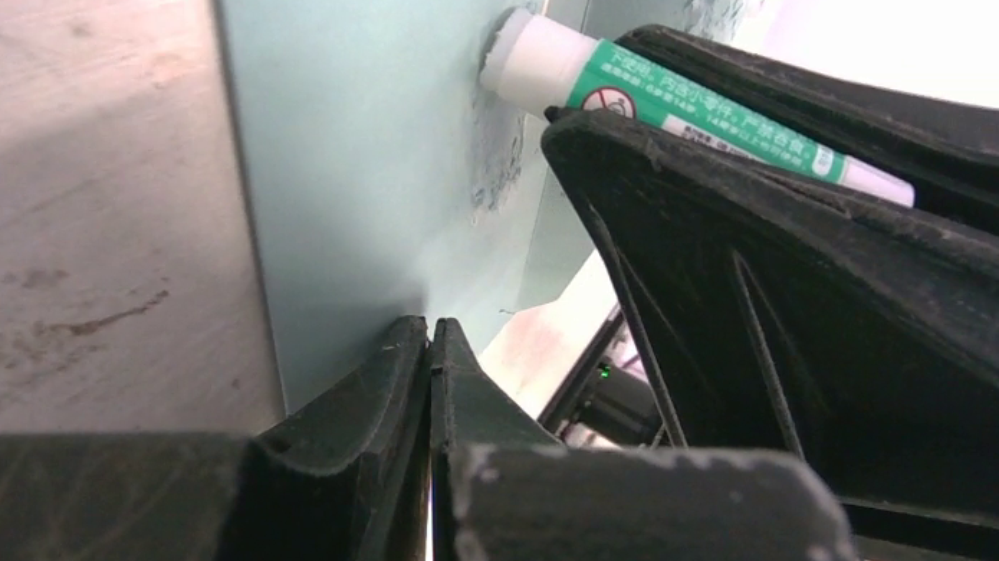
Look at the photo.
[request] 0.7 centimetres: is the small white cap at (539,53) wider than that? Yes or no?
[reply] yes
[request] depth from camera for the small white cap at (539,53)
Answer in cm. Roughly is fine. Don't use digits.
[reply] twelve centimetres
